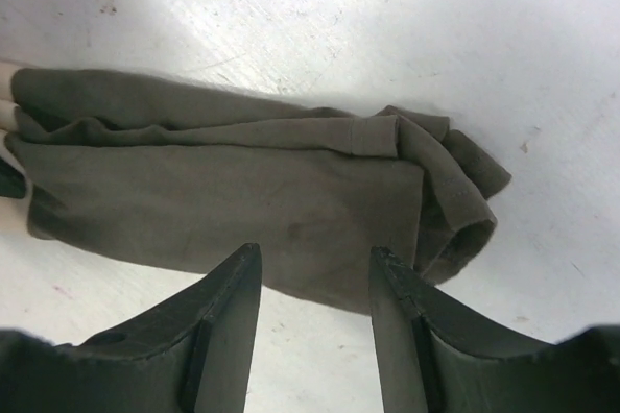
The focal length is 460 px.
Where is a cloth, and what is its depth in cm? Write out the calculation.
Location: (180, 170)
Edge pixels: (20, 164), (495, 224)
Apparent size = √((495 - 20)² + (224 - 164)²) = 479 px
True size ≈ 20.9 cm
Depth = focal length × true size / apparent size = 460 × 20.9 / 479 = 20.1 cm
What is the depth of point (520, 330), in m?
0.219
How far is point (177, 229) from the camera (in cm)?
21.6
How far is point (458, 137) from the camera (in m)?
0.184
